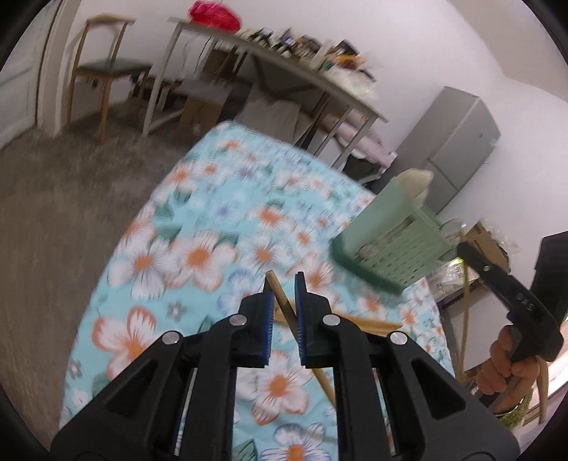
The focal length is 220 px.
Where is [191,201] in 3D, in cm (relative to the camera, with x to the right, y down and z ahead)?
(-11.5, -3.0, 24.9)

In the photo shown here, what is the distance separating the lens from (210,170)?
0.31 m

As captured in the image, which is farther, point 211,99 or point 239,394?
point 211,99

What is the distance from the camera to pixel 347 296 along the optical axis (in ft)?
0.90

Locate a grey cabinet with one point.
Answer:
(457,149)

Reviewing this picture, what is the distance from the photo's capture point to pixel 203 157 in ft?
1.06

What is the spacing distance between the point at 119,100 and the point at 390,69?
2.51 meters

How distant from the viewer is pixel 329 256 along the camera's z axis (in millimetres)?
309

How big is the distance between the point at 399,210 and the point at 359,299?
132mm

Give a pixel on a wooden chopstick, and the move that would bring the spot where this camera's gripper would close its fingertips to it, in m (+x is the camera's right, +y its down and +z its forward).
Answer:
[284,304], offset (0.000, 0.004, -0.027)

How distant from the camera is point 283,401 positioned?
5.59 inches

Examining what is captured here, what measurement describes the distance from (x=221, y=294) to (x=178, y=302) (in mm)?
41

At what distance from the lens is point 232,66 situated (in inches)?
61.13

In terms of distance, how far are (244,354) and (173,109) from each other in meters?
1.90

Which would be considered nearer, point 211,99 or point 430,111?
point 211,99

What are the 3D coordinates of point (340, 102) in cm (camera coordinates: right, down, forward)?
(48.2, -108.3, 165.3)

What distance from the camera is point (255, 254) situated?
0.23 m

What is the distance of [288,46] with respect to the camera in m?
1.03

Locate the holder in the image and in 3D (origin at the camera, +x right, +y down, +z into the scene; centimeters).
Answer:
(390, 244), at (14.7, 2.6, 28.2)

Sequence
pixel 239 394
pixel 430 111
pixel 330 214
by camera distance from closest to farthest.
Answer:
1. pixel 239 394
2. pixel 330 214
3. pixel 430 111
